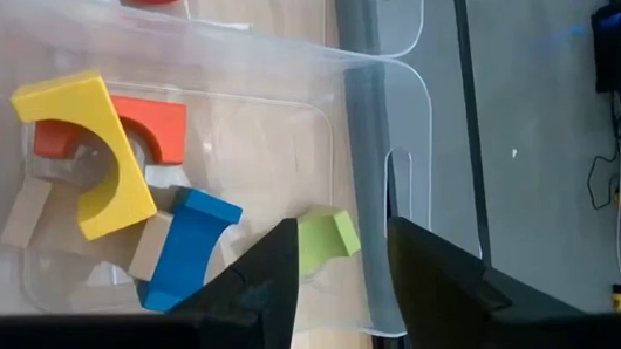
Q: please estimate depth for the orange arch at x=152, y=124
I need it in cm.
A: 17.8 cm
Q: How far are you from the blue arch at x=182, y=247? Measure from the fingertips. I need it in cm.
A: 11.1 cm
Q: In camera terms, does the TCP go up or down to point at the orange arch at x=152, y=124?
A: Up
Q: What distance along the pointing axis separates the jaws from the yellow arch at x=125, y=169, in cm?
A: 4.8 cm
Q: What's the horizontal offset of the orange arch at x=152, y=124 from the tool tip in this view, in cm?
A: Left 8.2 cm
Q: How much should the hand move in the plane normal to the approach direction to point right at the yellow arch at x=125, y=169, in cm?
A: Left 8.2 cm / up 0.5 cm
